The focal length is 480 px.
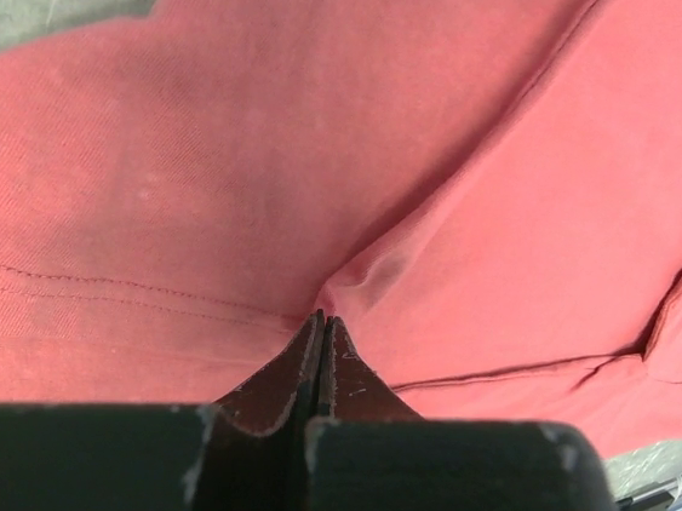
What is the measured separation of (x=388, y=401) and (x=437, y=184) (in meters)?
0.105

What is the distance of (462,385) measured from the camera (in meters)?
0.237

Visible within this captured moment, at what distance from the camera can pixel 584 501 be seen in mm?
29

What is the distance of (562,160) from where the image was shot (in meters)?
0.193

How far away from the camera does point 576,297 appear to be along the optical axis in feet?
0.812

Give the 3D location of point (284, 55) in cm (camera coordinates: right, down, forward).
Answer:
(-1.5, -5.3, 12.6)

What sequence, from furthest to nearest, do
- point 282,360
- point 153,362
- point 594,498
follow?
point 153,362 → point 282,360 → point 594,498

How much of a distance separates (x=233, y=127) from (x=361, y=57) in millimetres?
42

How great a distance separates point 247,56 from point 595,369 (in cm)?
27.5

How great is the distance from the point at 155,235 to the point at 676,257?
0.285m

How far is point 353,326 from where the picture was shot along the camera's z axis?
7.31 inches

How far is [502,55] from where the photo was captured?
0.515 feet

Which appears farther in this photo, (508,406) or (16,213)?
(508,406)

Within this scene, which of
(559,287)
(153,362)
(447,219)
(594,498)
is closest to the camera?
(594,498)

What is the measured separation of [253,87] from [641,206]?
0.669 ft

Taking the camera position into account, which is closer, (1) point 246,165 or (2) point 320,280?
(1) point 246,165

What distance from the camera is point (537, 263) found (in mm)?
220

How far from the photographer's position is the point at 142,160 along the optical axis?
12.1 centimetres

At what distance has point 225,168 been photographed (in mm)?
134

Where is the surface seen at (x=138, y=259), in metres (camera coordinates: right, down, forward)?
(-0.058, 0.001, 0.136)

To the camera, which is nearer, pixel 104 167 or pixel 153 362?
pixel 104 167

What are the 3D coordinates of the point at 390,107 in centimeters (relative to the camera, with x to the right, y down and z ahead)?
(1.5, -4.6, 14.7)

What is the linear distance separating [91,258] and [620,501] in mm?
558
